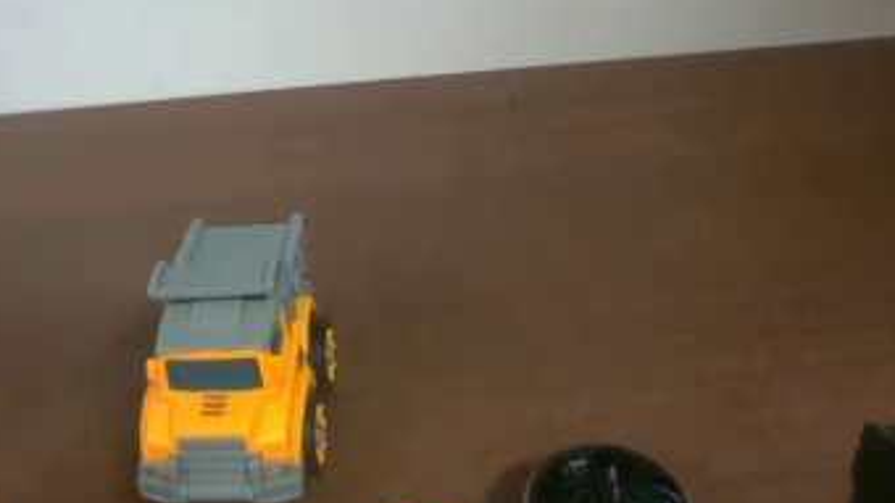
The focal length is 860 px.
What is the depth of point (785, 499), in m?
0.29
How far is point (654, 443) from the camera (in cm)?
31.6
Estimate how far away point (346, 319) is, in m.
0.39
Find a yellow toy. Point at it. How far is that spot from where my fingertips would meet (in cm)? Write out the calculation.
Where the fingertips would meet: pixel (390, 476), depth ≈ 9.5 cm
Yellow toy: pixel (232, 430), depth ≈ 27.9 cm
Forward = object depth − fingertip depth = 27.9 − 9.5 = 18.4 cm
Right of the fingertips ≈ -5.2 cm
Down from the fingertips ≈ 5.3 cm
Straight-line distance = √(forward² + right² + down²) = √(18.4² + (-5.2)² + 5.3²) = 19.8 cm
